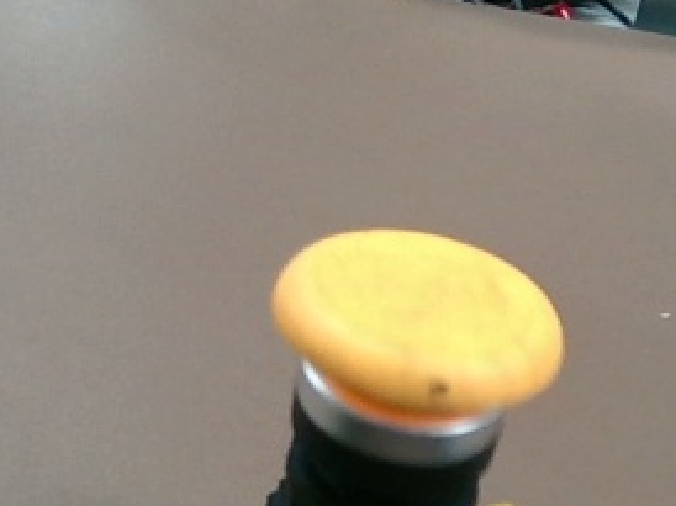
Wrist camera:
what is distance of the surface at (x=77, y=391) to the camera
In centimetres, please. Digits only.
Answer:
22.0
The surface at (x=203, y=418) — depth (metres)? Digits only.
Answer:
0.216
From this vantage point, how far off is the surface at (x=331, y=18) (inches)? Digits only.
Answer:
21.1
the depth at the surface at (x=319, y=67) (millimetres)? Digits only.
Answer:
455
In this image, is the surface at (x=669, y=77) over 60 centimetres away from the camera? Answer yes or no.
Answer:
No
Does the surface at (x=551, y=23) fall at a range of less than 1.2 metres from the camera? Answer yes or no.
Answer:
Yes
